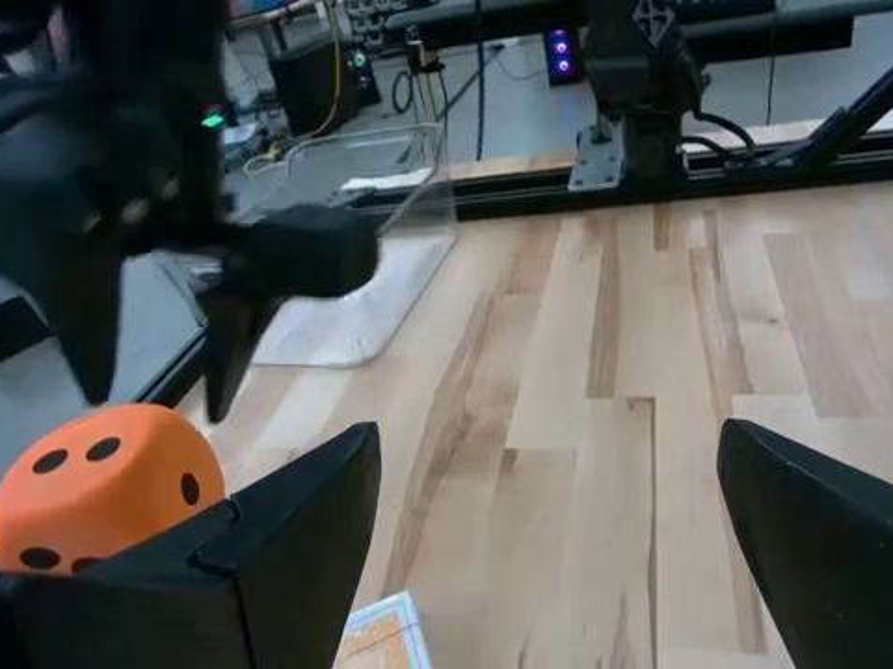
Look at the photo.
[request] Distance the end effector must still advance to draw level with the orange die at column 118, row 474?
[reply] Approx. 15.0 centimeters.
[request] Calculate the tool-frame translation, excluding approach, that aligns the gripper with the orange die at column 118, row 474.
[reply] Shift 19.3 centimeters to the left and 10.3 centimeters down.
